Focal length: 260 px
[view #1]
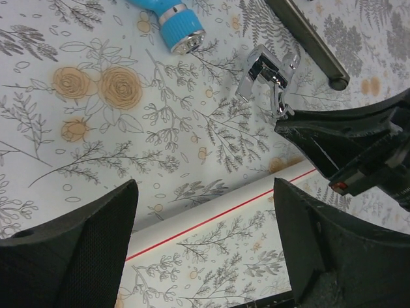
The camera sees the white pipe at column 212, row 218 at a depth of 260 mm.
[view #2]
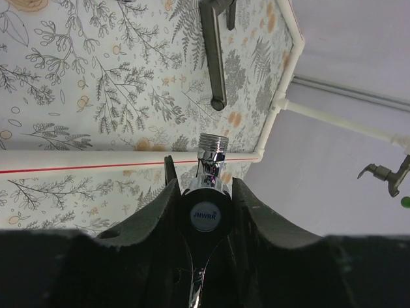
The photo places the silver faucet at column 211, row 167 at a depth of 162 mm.
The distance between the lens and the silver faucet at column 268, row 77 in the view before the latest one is 264 mm.
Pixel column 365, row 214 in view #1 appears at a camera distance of 488 mm.
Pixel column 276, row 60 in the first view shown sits 262 mm from the camera.
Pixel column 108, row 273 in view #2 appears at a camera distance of 48 mm.
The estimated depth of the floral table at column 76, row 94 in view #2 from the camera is 258 mm.
